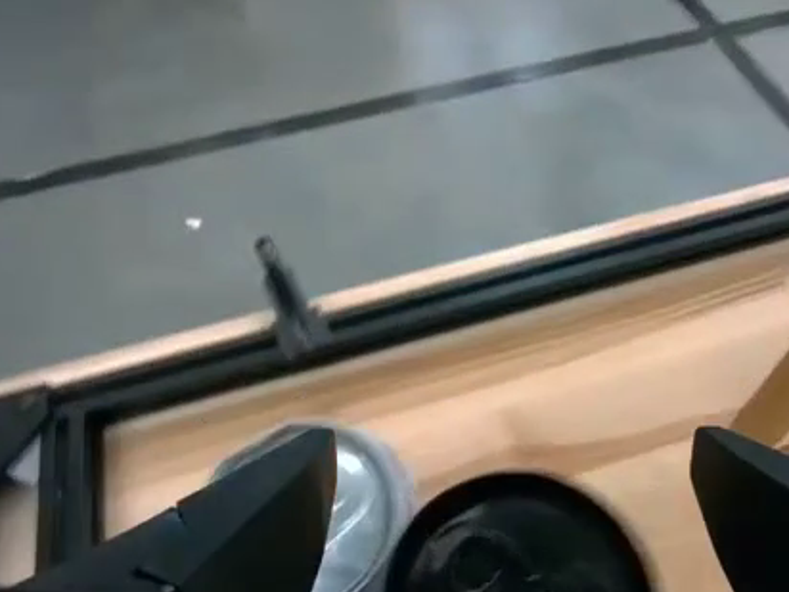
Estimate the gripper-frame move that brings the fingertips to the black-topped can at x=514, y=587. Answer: 0.001 m to the right, 0.039 m down, 0.012 m forward
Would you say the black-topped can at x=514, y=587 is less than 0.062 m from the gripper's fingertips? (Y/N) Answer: Y
